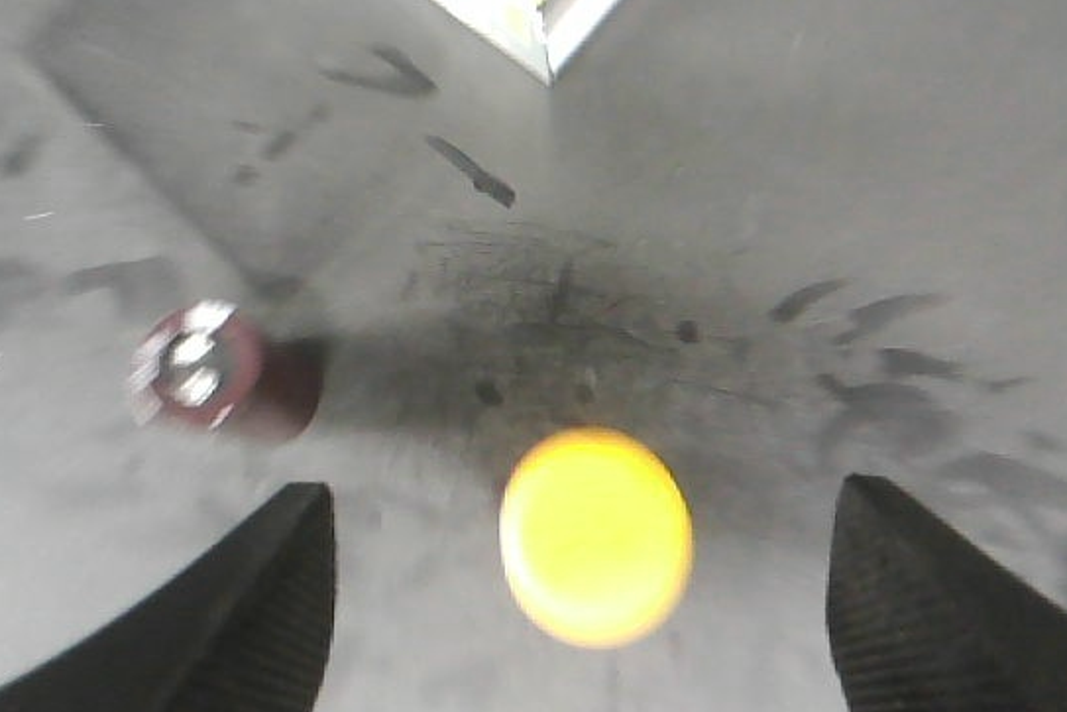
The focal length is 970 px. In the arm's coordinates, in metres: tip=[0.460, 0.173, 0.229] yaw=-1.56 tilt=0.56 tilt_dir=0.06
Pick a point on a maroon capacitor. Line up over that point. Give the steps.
Maroon capacitor: pixel (207, 370)
Going straight down, the gripper lands at: (585, 529)
Error right in the image ≈ -0.090 m
Error up in the image ≈ 0.035 m
Image right, in the arm's axes = (cos(yaw), sin(yaw)) = (cos(-1.56), sin(-1.56)) = (0.011, -1.000)
Image up, in the arm's axes = (-sin(yaw), cos(yaw)) = (1.000, 0.011)
Move = error right × image right + error up × image up = -0.090 × (0.011, -1.000) + 0.035 × (1.000, 0.011) = (0.034, 0.090) m
Target = tip + move = (0.460, 0.173) + (0.034, 0.090) = (0.494, 0.263) m
Distance to move = √(0.034² + 0.090²) = 0.096 m
Lined up before the move (within 0.02 m)? 0.096 ≥ 0.02, so no
